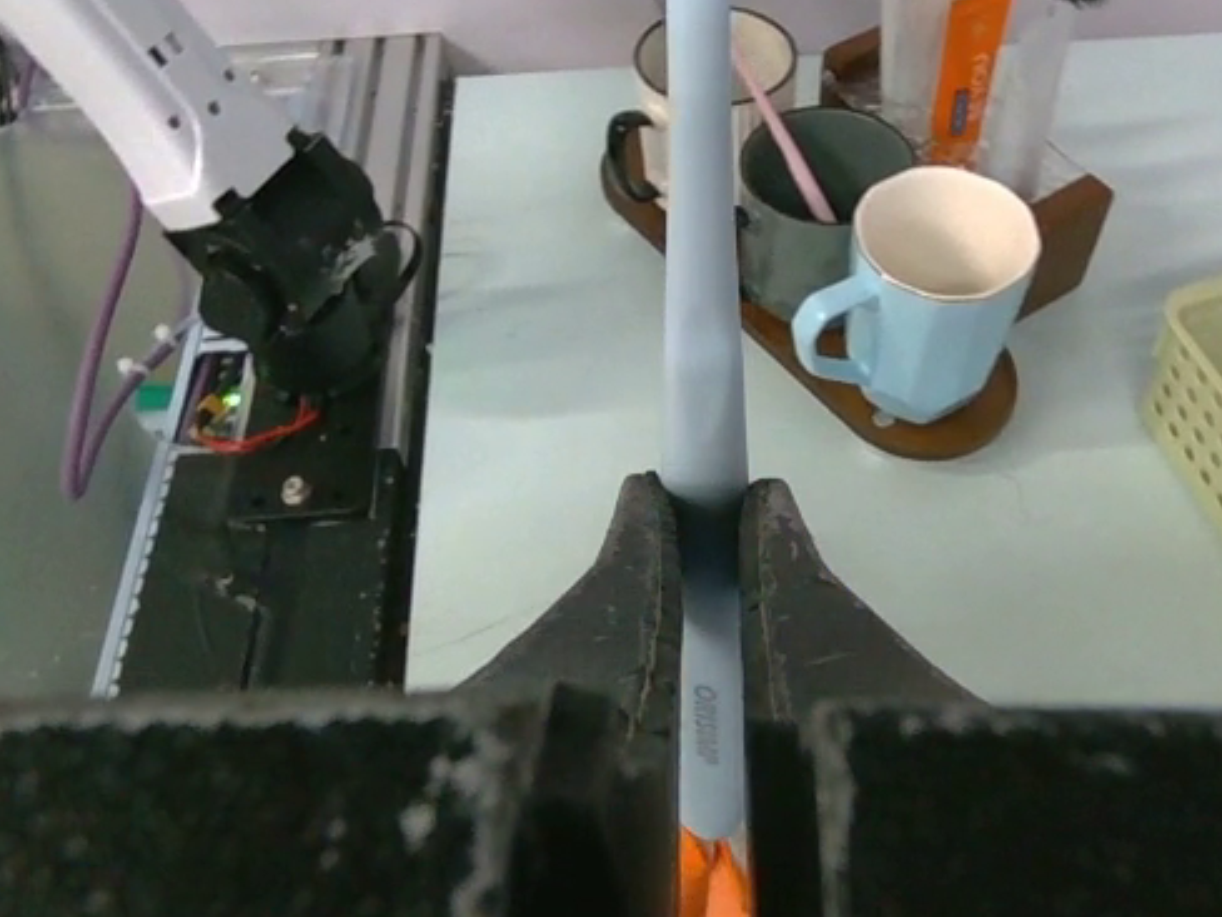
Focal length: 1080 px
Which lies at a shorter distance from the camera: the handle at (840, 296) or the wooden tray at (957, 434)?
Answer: The nearer one is the handle.
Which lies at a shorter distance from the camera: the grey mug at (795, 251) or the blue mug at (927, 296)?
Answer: The nearer one is the blue mug.
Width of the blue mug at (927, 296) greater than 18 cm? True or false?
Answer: False.
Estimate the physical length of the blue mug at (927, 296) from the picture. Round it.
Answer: My estimate is 12 cm.
